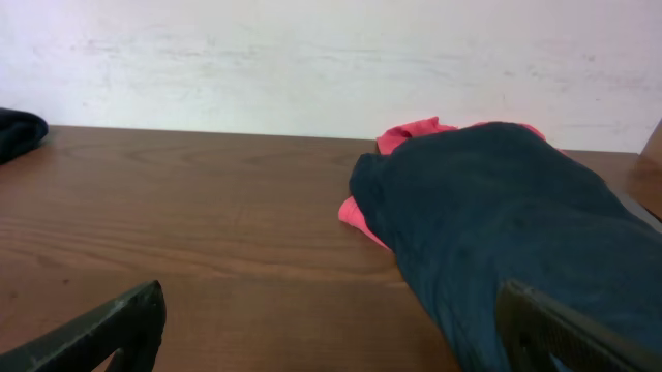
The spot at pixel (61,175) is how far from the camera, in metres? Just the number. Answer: 0.467
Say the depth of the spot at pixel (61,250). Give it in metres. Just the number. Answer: 0.342
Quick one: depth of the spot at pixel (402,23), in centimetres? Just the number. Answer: 51.4
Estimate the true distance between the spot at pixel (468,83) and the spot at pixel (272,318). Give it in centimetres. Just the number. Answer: 48.3
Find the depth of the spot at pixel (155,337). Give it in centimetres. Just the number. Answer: 9.2
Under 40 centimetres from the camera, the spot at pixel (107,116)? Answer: no
